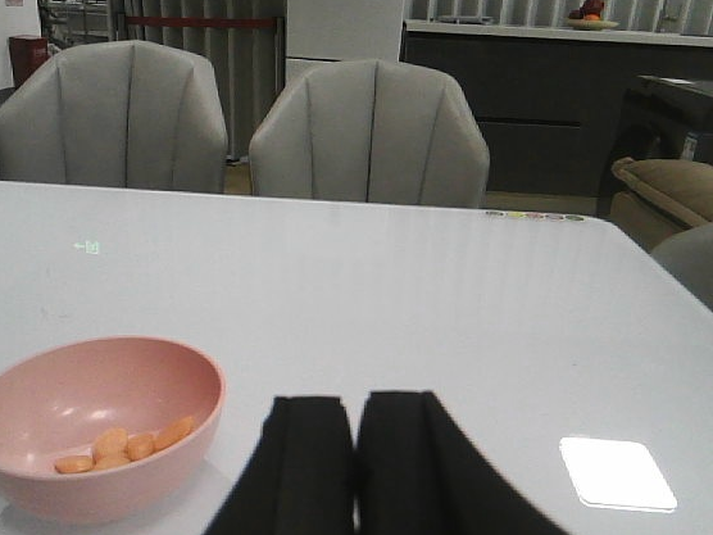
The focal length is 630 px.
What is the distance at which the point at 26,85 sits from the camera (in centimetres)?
125.7

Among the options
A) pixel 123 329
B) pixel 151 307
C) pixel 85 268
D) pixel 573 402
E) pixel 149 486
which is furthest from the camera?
pixel 85 268

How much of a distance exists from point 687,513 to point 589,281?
0.35 m

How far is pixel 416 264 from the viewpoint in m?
0.71

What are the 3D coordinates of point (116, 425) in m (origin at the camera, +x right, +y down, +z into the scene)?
(-0.149, 0.098, 0.389)

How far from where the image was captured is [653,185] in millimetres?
1471

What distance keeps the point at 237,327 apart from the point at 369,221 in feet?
1.11

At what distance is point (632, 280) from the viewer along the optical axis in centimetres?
70.7

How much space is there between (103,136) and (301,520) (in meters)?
1.39

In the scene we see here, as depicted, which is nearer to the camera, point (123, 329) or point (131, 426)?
point (131, 426)

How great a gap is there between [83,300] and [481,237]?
47.1 centimetres

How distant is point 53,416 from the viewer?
36.8 cm

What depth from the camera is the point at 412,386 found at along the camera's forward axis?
1.582ft

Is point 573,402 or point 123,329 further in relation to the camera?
point 123,329

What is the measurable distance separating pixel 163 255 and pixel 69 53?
2.787 ft

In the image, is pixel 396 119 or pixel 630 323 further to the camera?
pixel 396 119

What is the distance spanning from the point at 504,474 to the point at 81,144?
1.20m

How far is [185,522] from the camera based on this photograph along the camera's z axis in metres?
0.34

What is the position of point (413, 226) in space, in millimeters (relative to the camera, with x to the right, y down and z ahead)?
(75, -54, 831)

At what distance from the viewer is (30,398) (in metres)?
0.36

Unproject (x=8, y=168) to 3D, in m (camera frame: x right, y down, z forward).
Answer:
(-0.691, -0.196, 1.246)

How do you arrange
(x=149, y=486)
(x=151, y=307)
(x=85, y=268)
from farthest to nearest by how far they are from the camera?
(x=85, y=268) → (x=151, y=307) → (x=149, y=486)

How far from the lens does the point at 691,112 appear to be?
5.366 ft
